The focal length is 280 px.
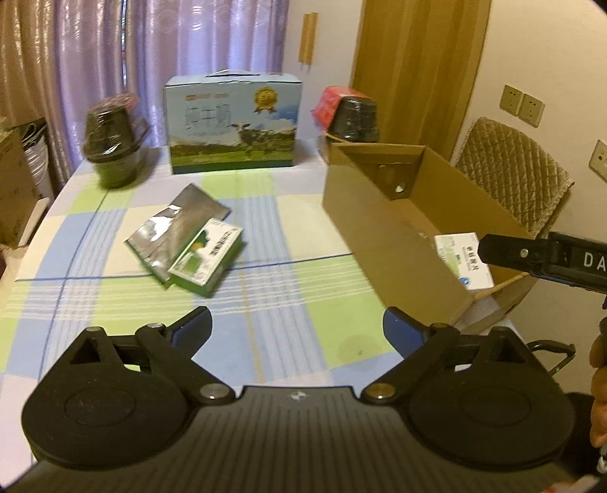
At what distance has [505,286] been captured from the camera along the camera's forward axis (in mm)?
235

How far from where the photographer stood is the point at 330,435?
0.047 meters

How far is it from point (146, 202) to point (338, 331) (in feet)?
1.360

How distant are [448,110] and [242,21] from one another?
104.2 centimetres

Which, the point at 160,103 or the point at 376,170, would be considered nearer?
the point at 376,170

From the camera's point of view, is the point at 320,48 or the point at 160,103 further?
the point at 160,103

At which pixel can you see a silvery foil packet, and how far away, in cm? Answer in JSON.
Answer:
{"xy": [171, 228], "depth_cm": 36.9}

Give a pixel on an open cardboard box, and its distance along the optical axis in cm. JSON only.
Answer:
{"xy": [364, 228], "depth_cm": 39.0}

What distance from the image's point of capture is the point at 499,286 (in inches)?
9.14

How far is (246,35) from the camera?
1.116m

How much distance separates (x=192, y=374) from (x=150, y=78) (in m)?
1.533

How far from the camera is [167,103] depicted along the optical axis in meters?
0.458

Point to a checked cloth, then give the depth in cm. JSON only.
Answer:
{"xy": [288, 288], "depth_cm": 38.1}

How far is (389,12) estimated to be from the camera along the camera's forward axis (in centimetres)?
55.9

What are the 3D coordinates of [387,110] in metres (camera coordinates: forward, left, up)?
(0.774, -0.272, 0.403)

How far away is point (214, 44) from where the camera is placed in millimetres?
1109

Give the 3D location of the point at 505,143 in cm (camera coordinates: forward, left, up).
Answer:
(67.5, -64.5, 30.8)

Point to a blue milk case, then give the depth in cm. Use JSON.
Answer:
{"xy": [232, 123], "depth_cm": 52.7}

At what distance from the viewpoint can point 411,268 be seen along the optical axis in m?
0.302

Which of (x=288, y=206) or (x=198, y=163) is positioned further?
(x=198, y=163)

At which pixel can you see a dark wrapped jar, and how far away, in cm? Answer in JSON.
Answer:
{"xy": [112, 142], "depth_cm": 43.0}

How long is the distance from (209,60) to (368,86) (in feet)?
2.984
